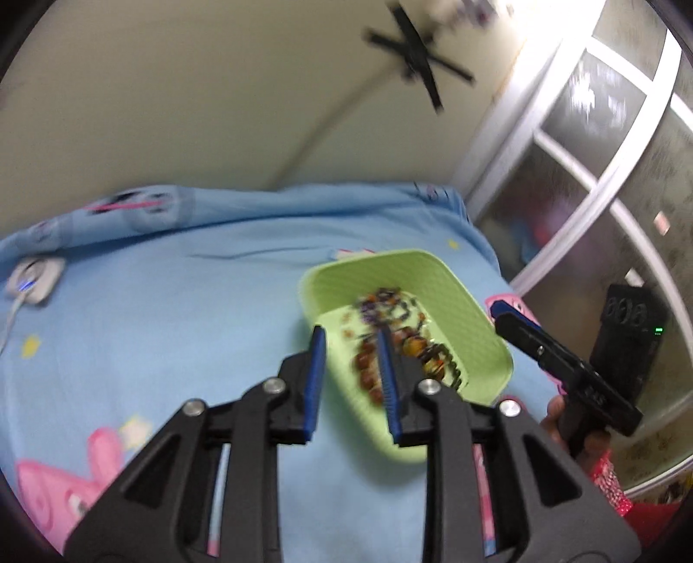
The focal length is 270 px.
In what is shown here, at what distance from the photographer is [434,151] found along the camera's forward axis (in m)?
0.430

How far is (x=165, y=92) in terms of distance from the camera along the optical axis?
6.19 inches

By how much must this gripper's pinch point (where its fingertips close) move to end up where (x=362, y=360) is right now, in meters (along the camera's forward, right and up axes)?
(0.088, 0.011, -0.037)

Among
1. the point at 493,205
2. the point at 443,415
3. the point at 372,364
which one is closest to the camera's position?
the point at 443,415

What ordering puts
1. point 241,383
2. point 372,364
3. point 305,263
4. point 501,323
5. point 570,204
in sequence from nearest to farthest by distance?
point 501,323 → point 241,383 → point 372,364 → point 305,263 → point 570,204

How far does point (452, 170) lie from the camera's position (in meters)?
0.505

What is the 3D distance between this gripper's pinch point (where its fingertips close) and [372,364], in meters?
0.107

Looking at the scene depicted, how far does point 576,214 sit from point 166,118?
1.950 feet

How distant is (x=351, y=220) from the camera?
356 millimetres

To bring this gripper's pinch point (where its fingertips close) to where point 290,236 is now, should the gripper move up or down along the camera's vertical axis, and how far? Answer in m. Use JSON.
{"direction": "up", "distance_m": 0.079}

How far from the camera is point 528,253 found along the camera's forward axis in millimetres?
480

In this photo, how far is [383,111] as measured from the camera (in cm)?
31.3

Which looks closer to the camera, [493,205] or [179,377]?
[179,377]

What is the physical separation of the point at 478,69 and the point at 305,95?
30.7cm

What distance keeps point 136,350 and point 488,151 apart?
624 millimetres

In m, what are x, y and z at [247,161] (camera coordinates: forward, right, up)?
(0.275, -0.119, 0.132)

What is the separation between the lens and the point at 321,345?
0.336 ft

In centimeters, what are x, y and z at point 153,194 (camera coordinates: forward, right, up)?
(21.2, -20.4, 8.4)

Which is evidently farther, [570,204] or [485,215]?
[485,215]

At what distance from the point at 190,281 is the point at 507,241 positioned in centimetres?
59.0

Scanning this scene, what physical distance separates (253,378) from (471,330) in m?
0.219

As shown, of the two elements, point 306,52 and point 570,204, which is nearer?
point 306,52

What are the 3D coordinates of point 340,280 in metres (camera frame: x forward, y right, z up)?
(0.247, -0.009, -0.005)

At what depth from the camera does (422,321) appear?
0.284 metres

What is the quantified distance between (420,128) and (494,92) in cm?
20.8

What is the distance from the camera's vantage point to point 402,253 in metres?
0.277

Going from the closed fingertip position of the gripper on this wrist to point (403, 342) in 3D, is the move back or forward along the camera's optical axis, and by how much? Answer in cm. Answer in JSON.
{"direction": "forward", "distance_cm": 10.7}
